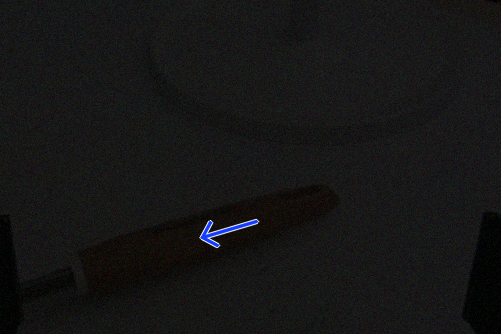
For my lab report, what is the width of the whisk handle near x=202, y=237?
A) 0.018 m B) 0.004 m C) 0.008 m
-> A
